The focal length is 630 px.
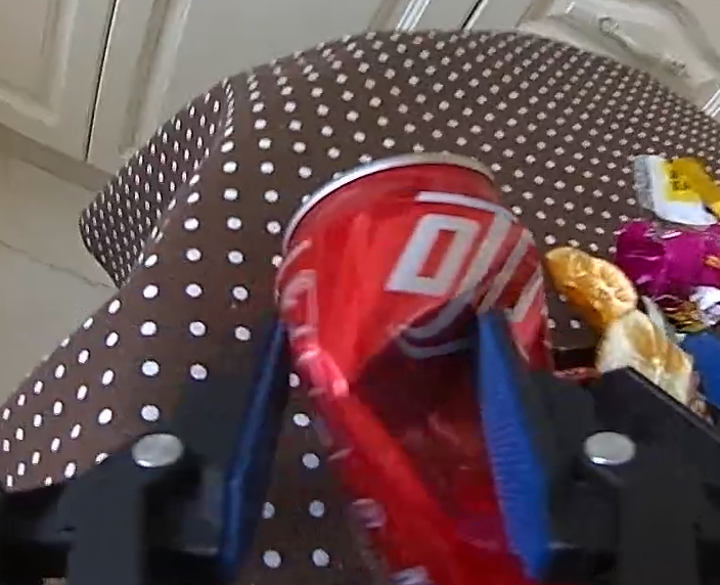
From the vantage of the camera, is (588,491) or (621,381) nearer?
(588,491)

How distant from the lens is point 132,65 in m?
0.758

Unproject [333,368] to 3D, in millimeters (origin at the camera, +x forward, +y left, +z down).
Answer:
(112, 5, 14)

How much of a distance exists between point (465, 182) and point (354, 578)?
3.58 inches

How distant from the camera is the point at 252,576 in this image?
123mm

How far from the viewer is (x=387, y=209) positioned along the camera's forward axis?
0.125 meters

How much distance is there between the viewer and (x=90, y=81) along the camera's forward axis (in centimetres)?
78.7

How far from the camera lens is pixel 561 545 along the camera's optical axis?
0.227 feet

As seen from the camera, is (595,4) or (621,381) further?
(595,4)

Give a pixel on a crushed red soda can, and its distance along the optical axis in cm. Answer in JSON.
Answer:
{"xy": [425, 297], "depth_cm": 11.8}

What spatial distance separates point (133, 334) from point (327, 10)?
615mm

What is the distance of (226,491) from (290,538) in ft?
0.197

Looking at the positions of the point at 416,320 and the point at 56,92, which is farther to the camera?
the point at 56,92

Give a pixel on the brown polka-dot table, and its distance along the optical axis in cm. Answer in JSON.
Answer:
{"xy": [374, 102], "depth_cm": 23.4}

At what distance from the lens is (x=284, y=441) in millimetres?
145

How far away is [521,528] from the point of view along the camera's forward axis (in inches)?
3.09

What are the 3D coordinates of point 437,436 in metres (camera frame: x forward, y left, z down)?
(0.112, -0.014, 0.026)

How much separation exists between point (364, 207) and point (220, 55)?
0.690m

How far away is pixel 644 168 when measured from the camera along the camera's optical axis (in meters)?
0.254
